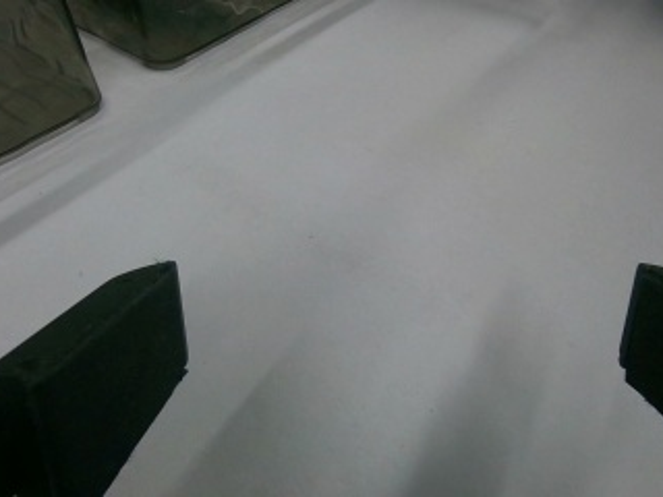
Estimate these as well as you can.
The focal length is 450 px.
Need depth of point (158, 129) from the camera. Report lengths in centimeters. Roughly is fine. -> 18
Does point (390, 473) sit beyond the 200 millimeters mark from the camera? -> No.
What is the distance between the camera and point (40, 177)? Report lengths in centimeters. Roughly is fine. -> 16
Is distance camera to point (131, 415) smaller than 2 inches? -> No.
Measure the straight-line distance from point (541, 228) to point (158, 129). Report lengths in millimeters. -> 152
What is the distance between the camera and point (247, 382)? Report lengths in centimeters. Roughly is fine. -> 12
